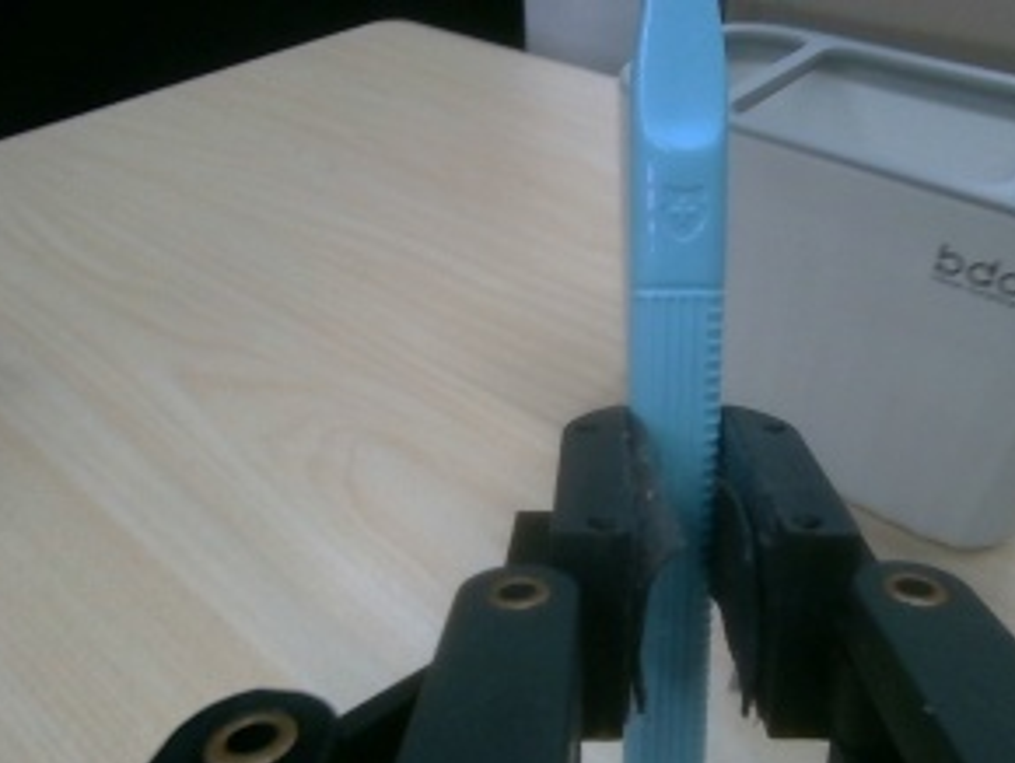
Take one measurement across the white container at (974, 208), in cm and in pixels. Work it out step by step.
Real span ≈ 13.2 cm
Opposite edges: (891, 517), (986, 75)
Span in pixels = √((986 − 891)² + (517 − 75)²) = 452 px
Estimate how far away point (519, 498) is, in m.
0.249
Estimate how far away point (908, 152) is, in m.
0.239
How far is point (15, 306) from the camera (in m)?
0.331
